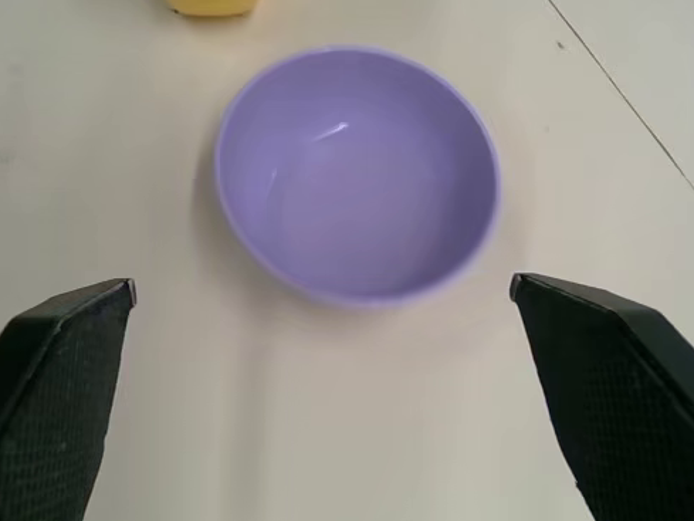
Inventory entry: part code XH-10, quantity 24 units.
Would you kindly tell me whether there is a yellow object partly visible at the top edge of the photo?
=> Yes, part of a yellow object is visible at the top edge.
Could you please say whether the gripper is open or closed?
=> The gripper is open.
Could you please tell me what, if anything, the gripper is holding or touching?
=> Nothing at all.
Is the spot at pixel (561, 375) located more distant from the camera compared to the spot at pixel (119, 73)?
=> no
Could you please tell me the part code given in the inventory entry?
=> The part code in the entry is XH-10.
